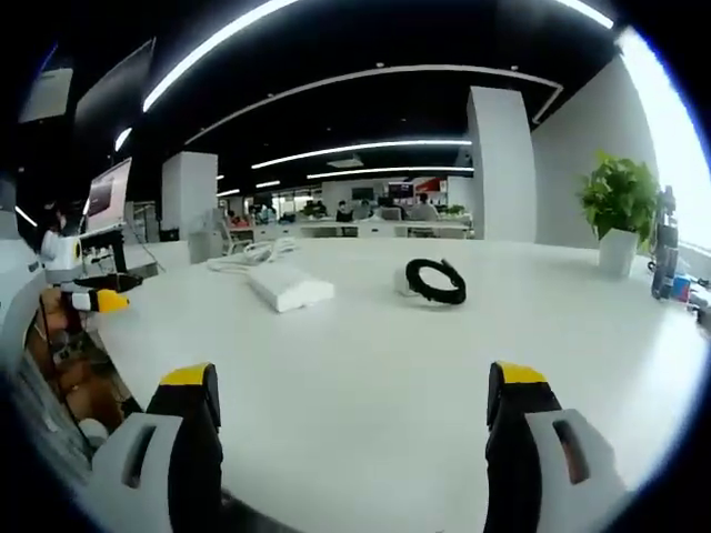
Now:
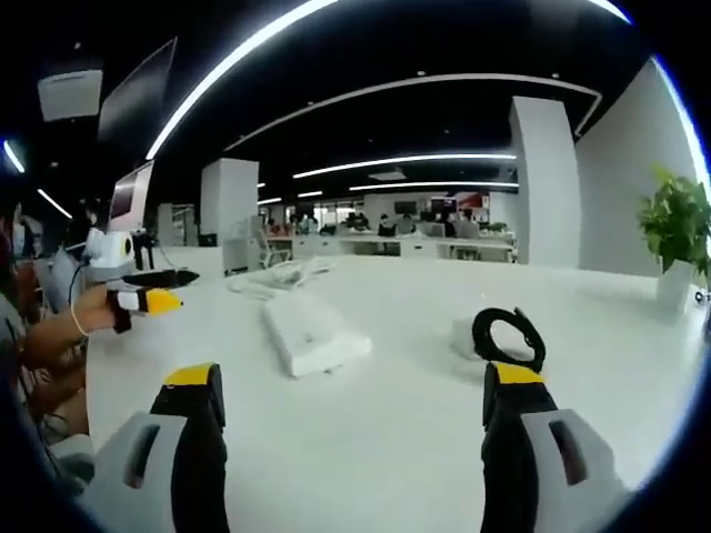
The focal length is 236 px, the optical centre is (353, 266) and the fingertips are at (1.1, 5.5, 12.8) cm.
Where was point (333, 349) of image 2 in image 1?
[307, 290]
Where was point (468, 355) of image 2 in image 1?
[406, 293]
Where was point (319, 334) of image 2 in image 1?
[296, 282]
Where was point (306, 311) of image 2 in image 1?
[282, 270]
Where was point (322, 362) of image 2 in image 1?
[300, 300]
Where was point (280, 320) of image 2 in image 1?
[262, 278]
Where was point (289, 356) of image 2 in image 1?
[274, 297]
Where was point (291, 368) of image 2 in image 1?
[276, 304]
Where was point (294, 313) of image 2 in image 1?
[273, 275]
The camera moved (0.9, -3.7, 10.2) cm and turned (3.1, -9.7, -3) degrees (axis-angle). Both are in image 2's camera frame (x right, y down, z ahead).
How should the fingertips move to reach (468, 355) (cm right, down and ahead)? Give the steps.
Same point in image 1: (406, 293)
Lens distortion: too large to triangulate
Estimated depth ≈ 23.3 cm
Right of the camera ≈ 13.2 cm
Down from the camera ≈ 10.2 cm
Offset = (right, down, depth) - fingertips = (13.2, 10.2, 23.3) - (1.1, 5.5, 12.8) = (12.1, 4.7, 10.5) cm
Would closing now pinch that exact spot? no
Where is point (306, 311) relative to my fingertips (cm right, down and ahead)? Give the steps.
Same point in image 1: (282, 270)
Lens distortion: too large to triangulate
Estimated depth ≈ 34.4 cm
Right of the camera ≈ -7.1 cm
Down from the camera ≈ 6.7 cm
Offset = (right, down, depth) - fingertips = (-7.1, 6.7, 34.4) - (1.1, 5.5, 12.8) = (-8.2, 1.2, 21.6) cm
Would closing now pinch that exact spot? no
